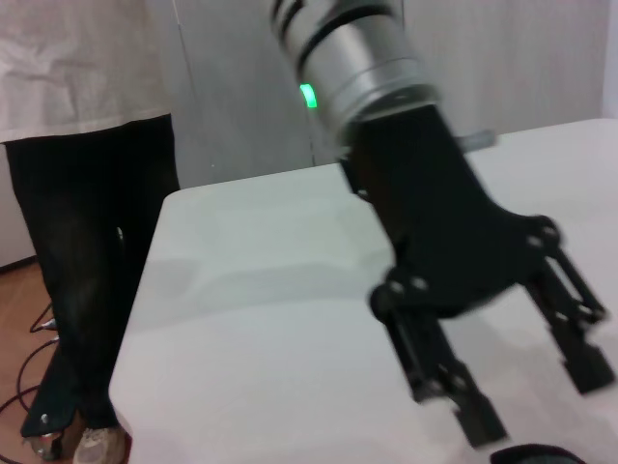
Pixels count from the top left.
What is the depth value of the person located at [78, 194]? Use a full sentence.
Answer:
The distance between the lens and the person located at [78, 194] is 1.181 m.
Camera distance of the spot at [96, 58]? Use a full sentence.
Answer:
The distance between the lens and the spot at [96, 58] is 1.037 m.
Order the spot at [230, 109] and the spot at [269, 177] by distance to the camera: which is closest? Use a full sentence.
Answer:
The spot at [230, 109] and the spot at [269, 177] differ in depth, and the closer of them is the spot at [269, 177].
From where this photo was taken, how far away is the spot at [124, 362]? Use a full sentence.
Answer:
The range from the camera to the spot at [124, 362] is 0.426 m.
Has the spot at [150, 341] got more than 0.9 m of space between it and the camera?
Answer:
nope
